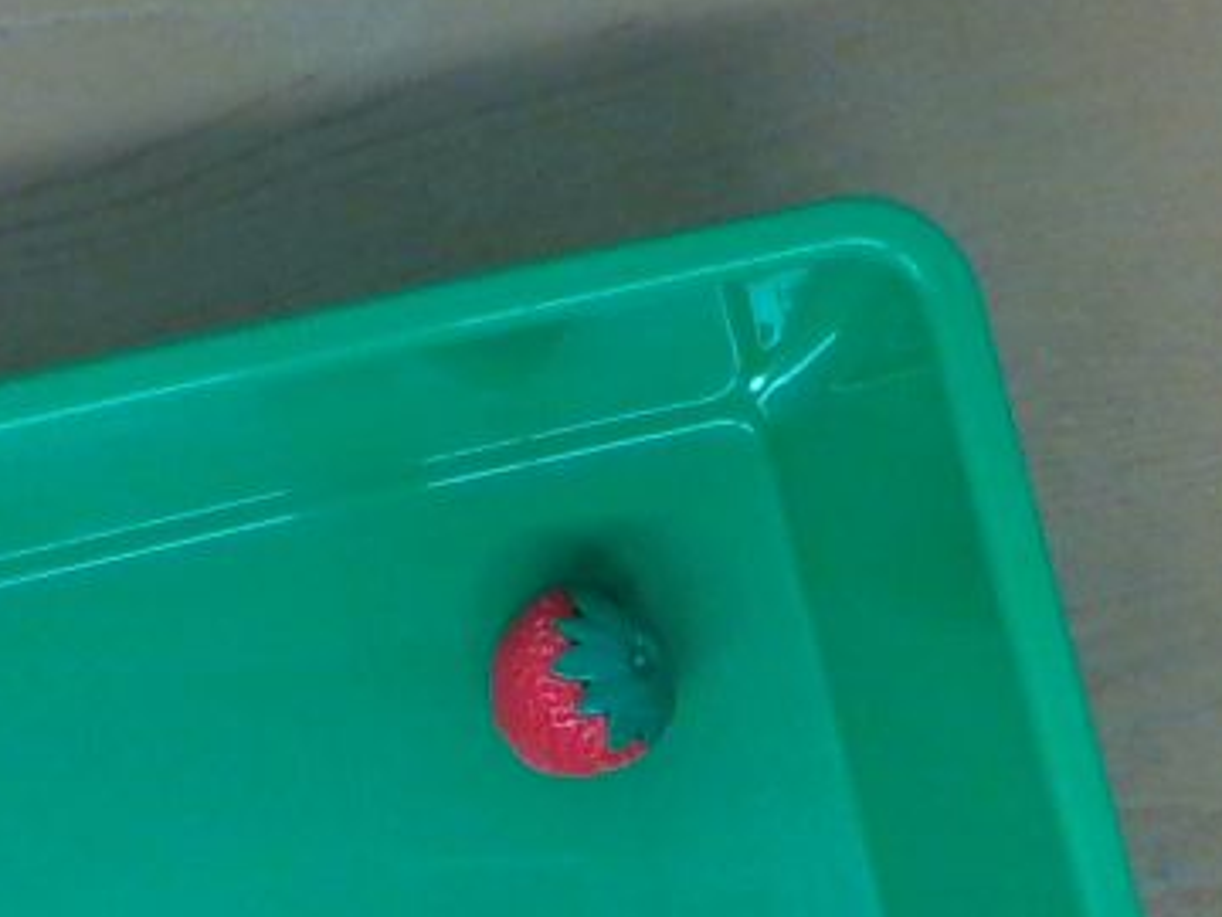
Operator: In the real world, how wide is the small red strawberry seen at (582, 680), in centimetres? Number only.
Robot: 4.3
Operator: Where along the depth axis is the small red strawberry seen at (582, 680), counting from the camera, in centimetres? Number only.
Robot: 48.2
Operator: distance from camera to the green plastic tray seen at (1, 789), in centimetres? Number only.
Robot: 51.6
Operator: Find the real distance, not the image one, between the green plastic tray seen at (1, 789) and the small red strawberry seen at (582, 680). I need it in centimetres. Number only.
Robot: 15.1
